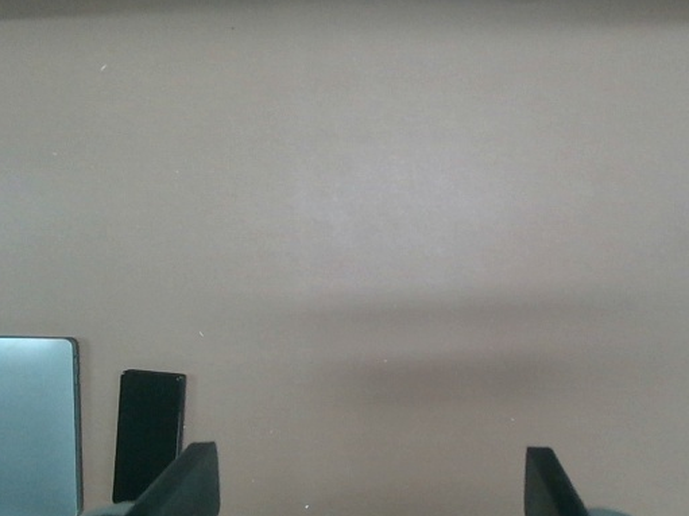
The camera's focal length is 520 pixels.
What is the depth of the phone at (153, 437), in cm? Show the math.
True size: about 7.6 cm
Edge pixels: (116, 435), (182, 439)
Size in the image = sqrt((182 - 116)^2 + (439 - 435)^2) = 66 px
Distance = focal length * true size / size in the image = 520 * 7.6 / 66 = 59.9 cm
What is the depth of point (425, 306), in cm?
58.7
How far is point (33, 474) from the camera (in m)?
0.595
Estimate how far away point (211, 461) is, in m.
0.146
